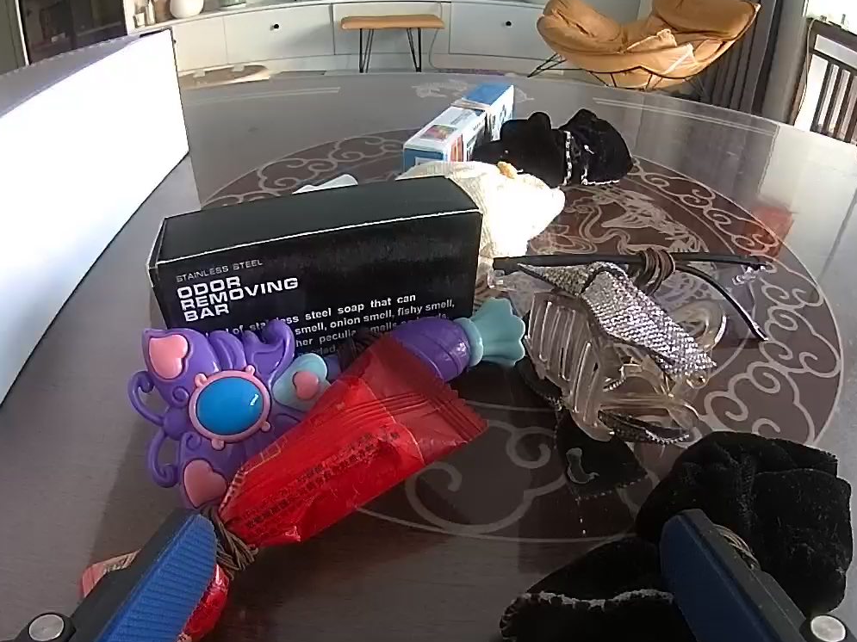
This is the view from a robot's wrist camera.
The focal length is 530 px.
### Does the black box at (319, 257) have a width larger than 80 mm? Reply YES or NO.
NO

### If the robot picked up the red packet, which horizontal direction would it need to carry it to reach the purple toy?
left

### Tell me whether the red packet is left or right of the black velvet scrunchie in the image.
left

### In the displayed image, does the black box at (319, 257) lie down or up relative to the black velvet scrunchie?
up

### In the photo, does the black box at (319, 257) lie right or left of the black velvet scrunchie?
left

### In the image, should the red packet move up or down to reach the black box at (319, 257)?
up

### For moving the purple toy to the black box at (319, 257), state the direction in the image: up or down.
up

